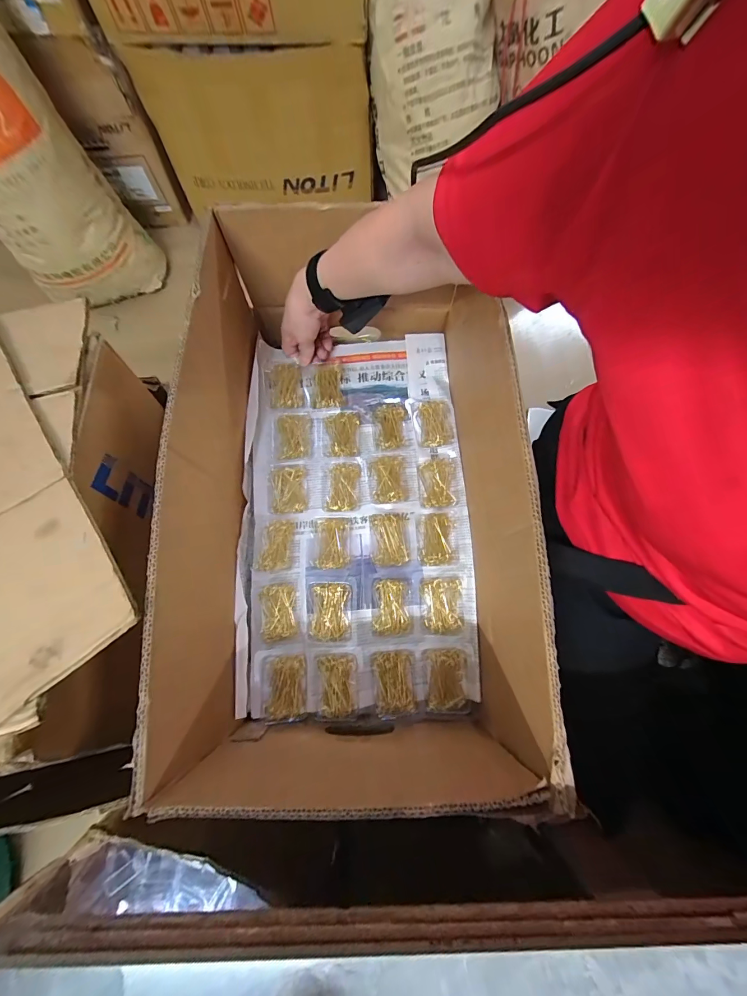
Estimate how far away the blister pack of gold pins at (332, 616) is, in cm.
48.4
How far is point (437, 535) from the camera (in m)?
0.51
